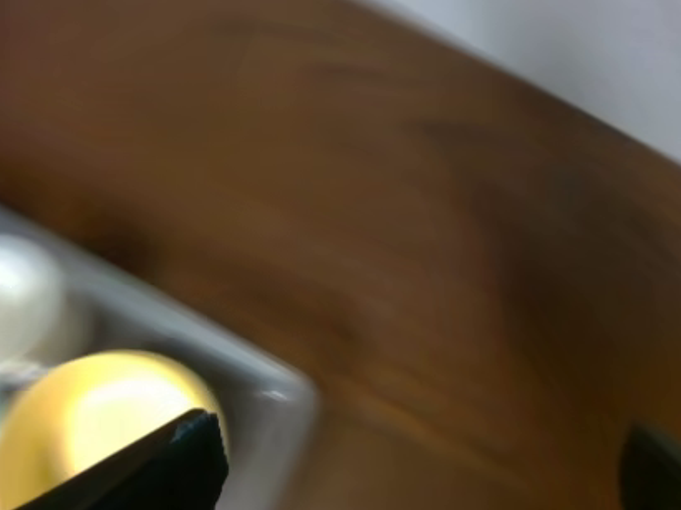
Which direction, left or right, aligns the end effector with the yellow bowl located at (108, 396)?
Easy: left.
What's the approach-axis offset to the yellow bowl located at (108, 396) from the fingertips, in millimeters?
Close to 180 millimeters.
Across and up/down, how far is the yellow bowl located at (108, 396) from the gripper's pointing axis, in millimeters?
It's 181 millimeters to the left and 131 millimeters down.
